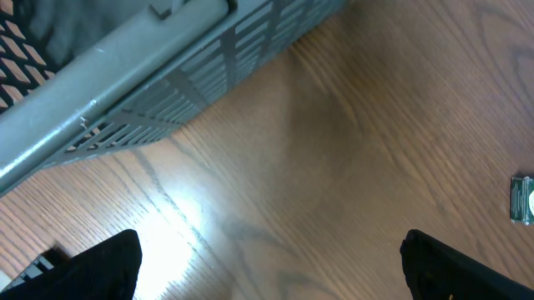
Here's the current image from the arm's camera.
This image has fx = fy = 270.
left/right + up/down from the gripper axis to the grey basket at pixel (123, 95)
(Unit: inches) Go 2.5 in to the left and 1.6 in up.
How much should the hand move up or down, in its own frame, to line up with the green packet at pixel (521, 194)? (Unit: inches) You'd move 5.7 in down.
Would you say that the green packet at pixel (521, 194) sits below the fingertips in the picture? No.
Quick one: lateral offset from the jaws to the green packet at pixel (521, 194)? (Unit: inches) 13.7 in to the right.
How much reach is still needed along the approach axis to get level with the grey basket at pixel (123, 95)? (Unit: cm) Approx. 4.7 cm.
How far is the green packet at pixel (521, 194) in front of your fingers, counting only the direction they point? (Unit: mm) The green packet at pixel (521, 194): 236 mm.
